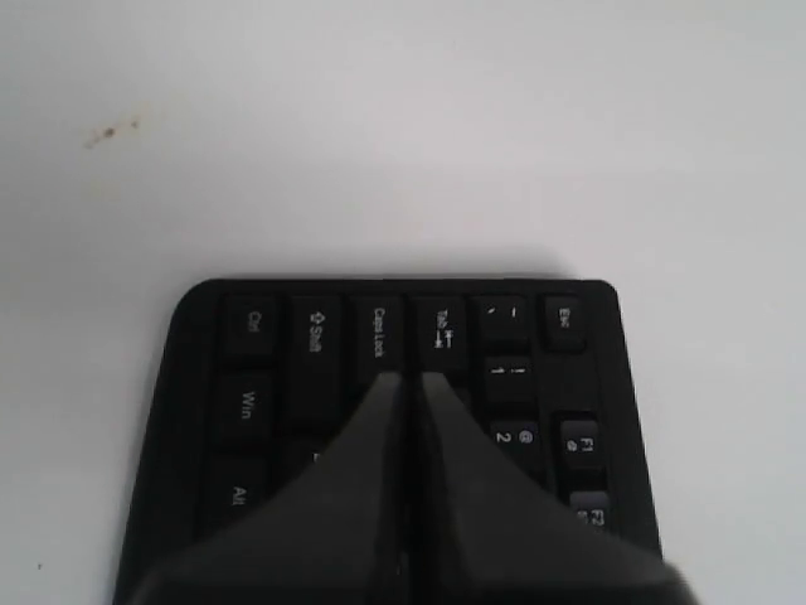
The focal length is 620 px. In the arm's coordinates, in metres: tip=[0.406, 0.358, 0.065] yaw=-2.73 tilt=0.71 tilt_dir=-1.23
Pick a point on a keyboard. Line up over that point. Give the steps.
Keyboard: at (270, 366)
Going straight down, the gripper lands at: (385, 472)
Error right in the image ~ -0.036 m
Error up in the image ~ 0.029 m
Image right, in the arm's axes = (cos(yaw), sin(yaw)) = (cos(-2.73), sin(-2.73)) = (-0.916, -0.400)
Image up, in the arm's axes = (-sin(yaw), cos(yaw)) = (0.400, -0.916)
Move = error right * image right + error up * image up = -0.036 * (-0.916, -0.400) + 0.029 * (0.400, -0.916) = (0.045, -0.012) m
New position = tip + move = (0.406, 0.358) + (0.045, -0.012) = (0.451, 0.346) m
Length of the move = sqrt(0.045**2 + (-0.012)**2) = 0.047 m
Lined up before moving (within 0.02 m)? 0.047 >= 0.02, so no
